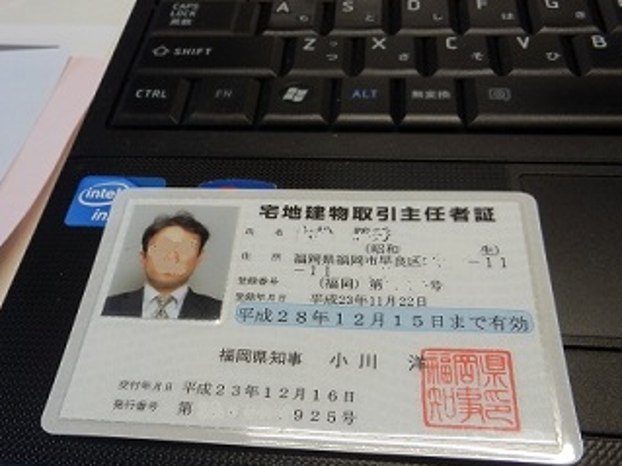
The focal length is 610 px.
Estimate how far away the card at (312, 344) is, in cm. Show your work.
Edge pixels: (46, 398), (580, 431)
True size ≈ 10.6 cm
Size in the image = √((580 − 46)² + (431 − 398)²) = 535 px
Distance = focal length × true size / size in the image = 610 × 10.6 / 535 = 12.1 cm
